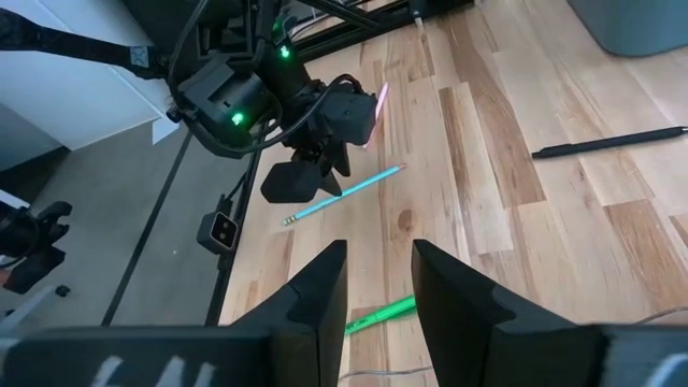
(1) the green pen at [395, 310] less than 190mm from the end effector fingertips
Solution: nope
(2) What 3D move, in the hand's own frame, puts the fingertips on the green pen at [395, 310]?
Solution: 34mm to the right, 178mm down and 193mm forward
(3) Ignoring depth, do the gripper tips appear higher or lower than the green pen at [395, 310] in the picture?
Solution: higher
